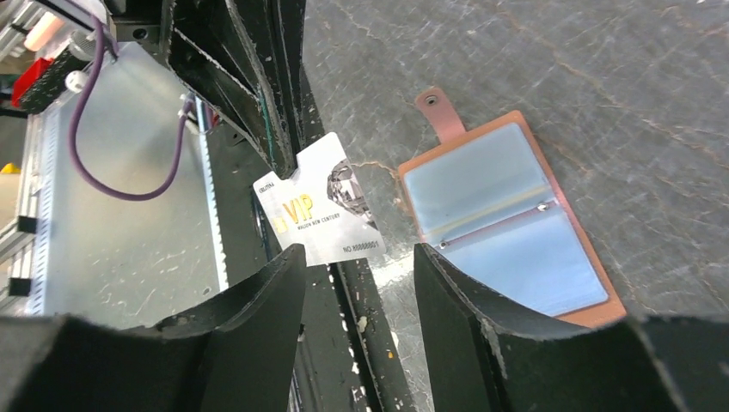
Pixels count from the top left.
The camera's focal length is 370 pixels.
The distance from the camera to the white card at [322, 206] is 17 cm.
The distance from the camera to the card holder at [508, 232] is 26 cm.
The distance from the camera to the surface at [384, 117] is 34 cm.
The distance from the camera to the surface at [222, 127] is 44 cm.
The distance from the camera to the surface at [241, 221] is 38 cm.
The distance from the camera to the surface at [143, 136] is 53 cm.
